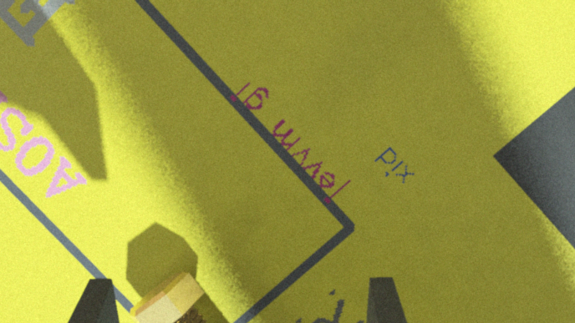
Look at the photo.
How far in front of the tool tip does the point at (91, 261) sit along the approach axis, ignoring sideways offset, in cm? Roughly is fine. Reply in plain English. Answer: The fingertips would draw even with the point at (91, 261) after a forward move of 4 centimetres.
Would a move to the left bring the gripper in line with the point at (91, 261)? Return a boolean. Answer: true
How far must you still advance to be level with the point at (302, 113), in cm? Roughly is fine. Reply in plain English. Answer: Ignoring sideways offset, the point at (302, 113) is ahead of the fingertips along the gripper's pointing direction by 5 centimetres.
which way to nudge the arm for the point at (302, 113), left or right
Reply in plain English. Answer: Relative to the gripper, the point at (302, 113) is on the right.
